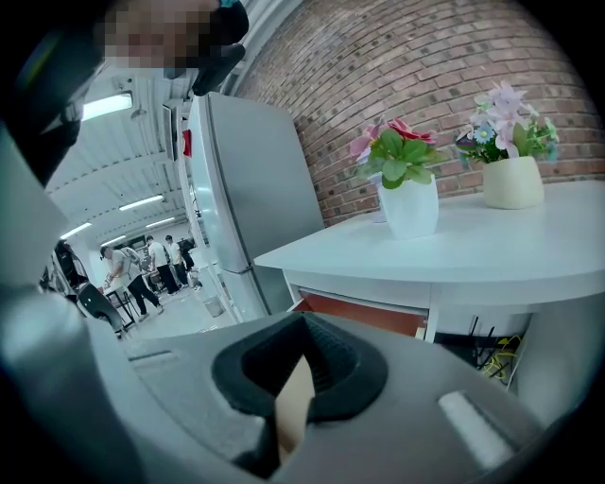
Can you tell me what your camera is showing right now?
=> I see a white table with potted flowers in front of a brick wall, next to a tall grey fridge, with my gripper in the foreground and people working in a bright room behind.
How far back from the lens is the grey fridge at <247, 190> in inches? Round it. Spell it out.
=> Twenty-one inches
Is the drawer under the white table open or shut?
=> The drawer is open.
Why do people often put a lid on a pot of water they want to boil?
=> A lid traps heat and steam, so the water boils sooner.
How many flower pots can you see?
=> Two flower pots.
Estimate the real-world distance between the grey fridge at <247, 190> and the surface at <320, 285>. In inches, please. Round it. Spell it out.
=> Eighteen inches
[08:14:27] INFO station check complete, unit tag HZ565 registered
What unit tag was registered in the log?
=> The unit tag registered was HZ565.
